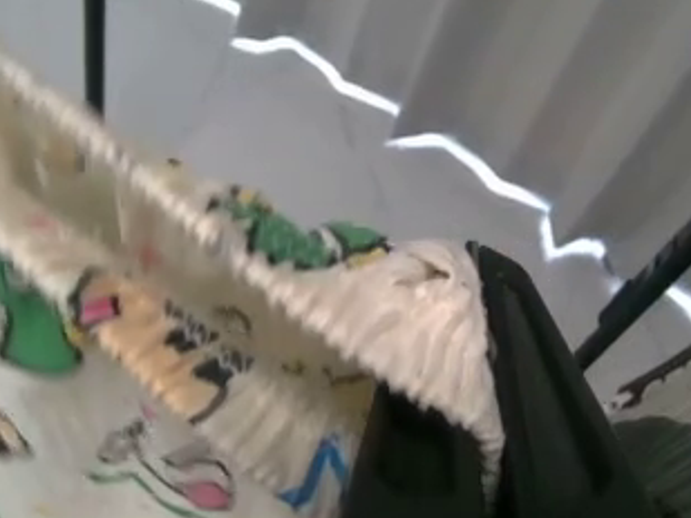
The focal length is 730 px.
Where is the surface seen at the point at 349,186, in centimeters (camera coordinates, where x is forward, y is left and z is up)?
(145.6, -1.2, 14.5)

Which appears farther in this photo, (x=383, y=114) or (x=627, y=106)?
(x=383, y=114)

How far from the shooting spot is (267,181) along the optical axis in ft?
4.61

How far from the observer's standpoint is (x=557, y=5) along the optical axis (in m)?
1.28

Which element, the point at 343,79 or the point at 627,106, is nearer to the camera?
the point at 627,106

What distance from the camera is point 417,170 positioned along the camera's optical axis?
5.044 feet

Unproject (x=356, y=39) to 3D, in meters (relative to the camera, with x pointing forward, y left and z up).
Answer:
(1.555, -0.027, 0.467)

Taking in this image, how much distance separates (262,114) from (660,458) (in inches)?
39.60

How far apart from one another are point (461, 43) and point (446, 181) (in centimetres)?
28.8

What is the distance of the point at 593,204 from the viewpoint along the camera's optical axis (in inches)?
55.44

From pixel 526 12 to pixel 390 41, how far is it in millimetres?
307

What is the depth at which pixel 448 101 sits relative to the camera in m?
1.51

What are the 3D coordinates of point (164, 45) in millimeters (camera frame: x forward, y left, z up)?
(1569, 377, 448)

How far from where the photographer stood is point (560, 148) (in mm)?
1444

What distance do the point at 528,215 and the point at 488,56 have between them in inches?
13.76

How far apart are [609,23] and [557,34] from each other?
0.320ft

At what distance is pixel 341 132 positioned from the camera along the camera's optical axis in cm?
154.8

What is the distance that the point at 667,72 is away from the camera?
3.996 feet

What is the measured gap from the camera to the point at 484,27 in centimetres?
138.0

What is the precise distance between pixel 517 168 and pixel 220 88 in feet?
2.12
